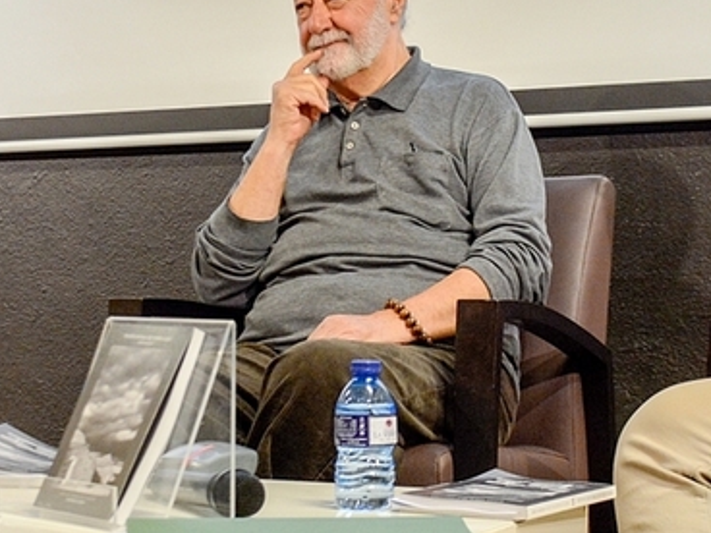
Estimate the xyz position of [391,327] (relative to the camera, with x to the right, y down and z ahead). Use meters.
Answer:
(0.05, 0.09, 2.29)

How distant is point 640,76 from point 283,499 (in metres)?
1.37

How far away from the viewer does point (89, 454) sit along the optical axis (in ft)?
4.88

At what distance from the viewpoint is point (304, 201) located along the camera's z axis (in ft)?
8.42

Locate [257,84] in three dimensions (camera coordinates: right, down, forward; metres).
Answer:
(-0.19, -0.35, 3.05)

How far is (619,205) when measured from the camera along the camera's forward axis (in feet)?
9.24

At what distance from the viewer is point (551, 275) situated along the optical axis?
2.52 metres

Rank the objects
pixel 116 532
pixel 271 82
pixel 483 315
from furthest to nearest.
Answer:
pixel 271 82 → pixel 483 315 → pixel 116 532

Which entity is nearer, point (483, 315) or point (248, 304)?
point (483, 315)

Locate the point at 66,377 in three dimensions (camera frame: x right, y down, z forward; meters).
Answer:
(-0.59, 0.23, 3.28)

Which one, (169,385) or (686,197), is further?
(686,197)

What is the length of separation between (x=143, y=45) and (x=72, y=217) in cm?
39

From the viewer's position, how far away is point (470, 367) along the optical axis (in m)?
2.05

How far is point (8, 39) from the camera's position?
10.8 feet

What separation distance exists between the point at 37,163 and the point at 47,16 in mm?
305

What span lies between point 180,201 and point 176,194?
0.06 feet

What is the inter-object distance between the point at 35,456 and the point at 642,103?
54.0 inches

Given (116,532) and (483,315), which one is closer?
(116,532)

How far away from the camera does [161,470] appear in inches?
56.5

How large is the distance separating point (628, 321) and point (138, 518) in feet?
5.16

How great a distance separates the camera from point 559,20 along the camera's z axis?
9.26ft

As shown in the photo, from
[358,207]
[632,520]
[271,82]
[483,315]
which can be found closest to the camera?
[632,520]

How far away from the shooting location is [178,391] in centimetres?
143
